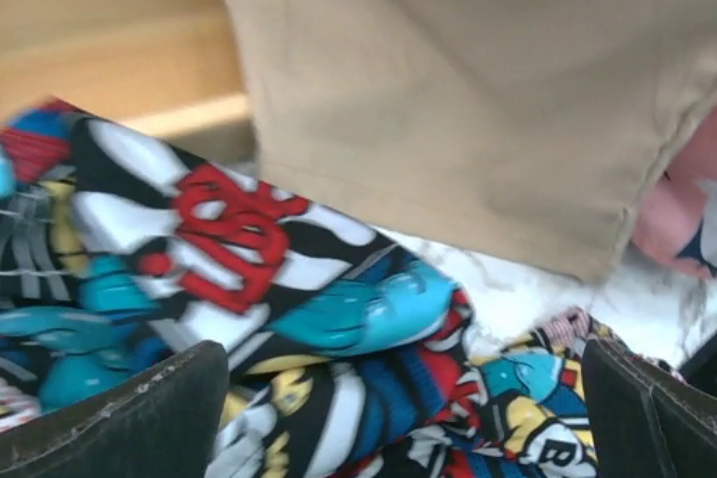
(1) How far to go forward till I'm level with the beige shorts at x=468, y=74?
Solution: Approx. 10.9 inches.
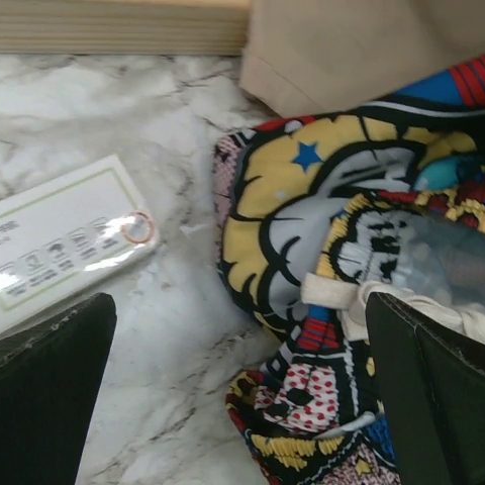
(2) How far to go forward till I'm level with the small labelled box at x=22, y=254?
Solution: Approx. 1.9 inches.
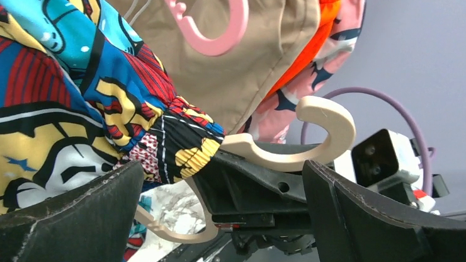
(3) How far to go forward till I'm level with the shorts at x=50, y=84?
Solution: Approx. 0.7 inches.
